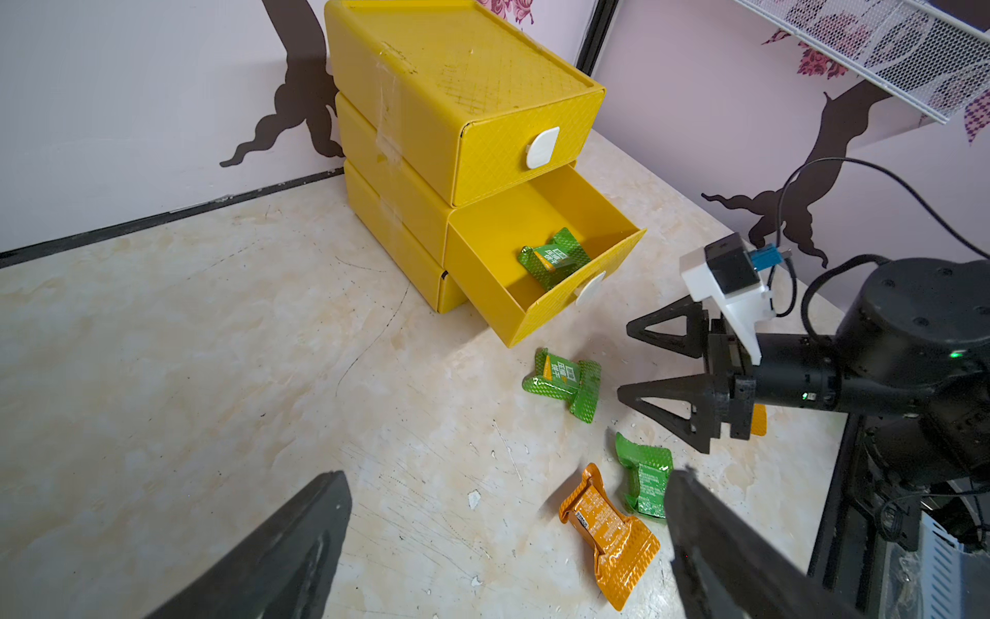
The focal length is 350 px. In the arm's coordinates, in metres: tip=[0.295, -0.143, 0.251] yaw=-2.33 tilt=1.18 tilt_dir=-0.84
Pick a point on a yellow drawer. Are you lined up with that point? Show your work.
Yellow drawer: at (431, 280)
Where the gripper would land, going straight down: (441, 567)
Error right in the image: about -0.039 m
Error up in the image: about 0.229 m
Image right, in the arm's axes = (cos(yaw), sin(yaw)) = (cos(-2.33), sin(-2.33)) = (-0.688, -0.725)
Image up, in the arm's axes = (-sin(yaw), cos(yaw)) = (0.725, -0.688)
Move = error right * image right + error up * image up = -0.039 * (-0.688, -0.725) + 0.229 * (0.725, -0.688) = (0.193, -0.129) m
Target = tip + move = (0.295, -0.143) + (0.193, -0.129) = (0.488, -0.272) m
Length of the move = sqrt(0.193^2 + (-0.129)^2) = 0.232 m
Lined up (within 0.02 m)? 0.232 >= 0.02, so no
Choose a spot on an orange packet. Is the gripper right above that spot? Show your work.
Orange packet: at (620, 538)
Where the gripper would land, going straight down: (441, 567)
Error right in the image: about 0.152 m
Error up in the image: about 0.020 m
Image right, in the arm's axes = (cos(yaw), sin(yaw)) = (cos(-2.33), sin(-2.33)) = (-0.688, -0.725)
Image up, in the arm's axes = (-sin(yaw), cos(yaw)) = (0.725, -0.688)
Move = error right * image right + error up * image up = 0.152 * (-0.688, -0.725) + 0.020 * (0.725, -0.688) = (-0.090, -0.124) m
Target = tip + move = (0.295, -0.143) + (-0.090, -0.124) = (0.205, -0.267) m
Length of the move = sqrt((-0.090)^2 + (-0.124)^2) = 0.153 m
Lined up (within 0.02 m)? 0.153 >= 0.02, so no
